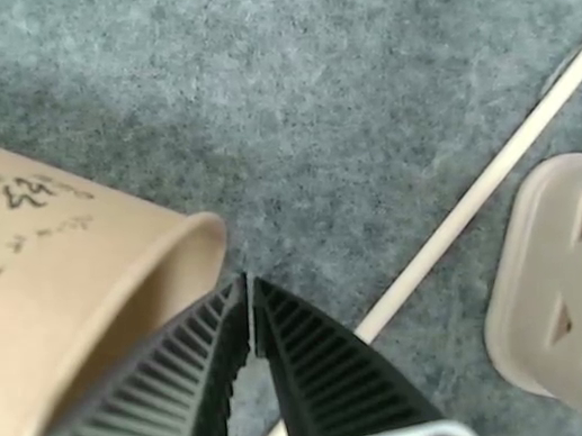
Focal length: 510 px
The image puts the loose chopstick @ (x=468, y=203) at a depth of 6.1 inches.
A straight line from pixel (x=302, y=97) to the loose chopstick @ (x=468, y=203) would be 2.4 inches long.
The actual distance between pixel (x=194, y=150) and pixel (x=535, y=384) is close to 5.0 inches.
Pixel (x=291, y=229) appears at a camera distance of 6.0 inches.
